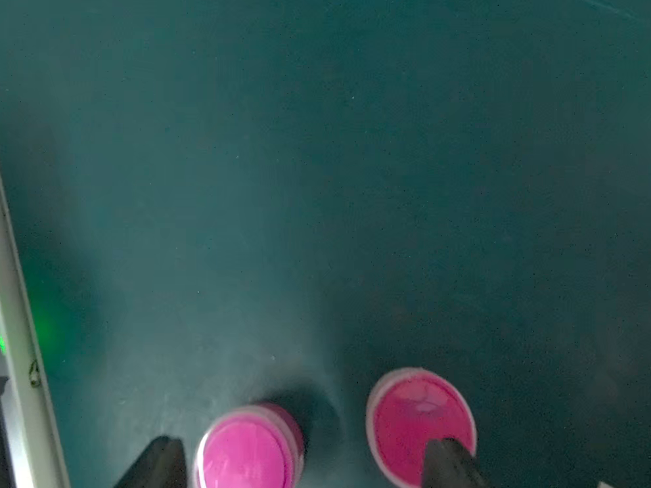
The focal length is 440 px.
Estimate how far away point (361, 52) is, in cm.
22.7
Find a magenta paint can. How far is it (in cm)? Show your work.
Position in the image: (418, 410)
Endpoints: (372, 455), (459, 392)
Size in pixels = sqrt((459 - 372)**2 + (455 - 392)**2) = 107 px
Actual size ~ 3.5 cm
Distance from the camera = focal length * actual size / size in pixels = 440 * 3.5 / 107 = 14.4 cm
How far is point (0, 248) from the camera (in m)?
0.218
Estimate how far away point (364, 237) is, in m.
0.199
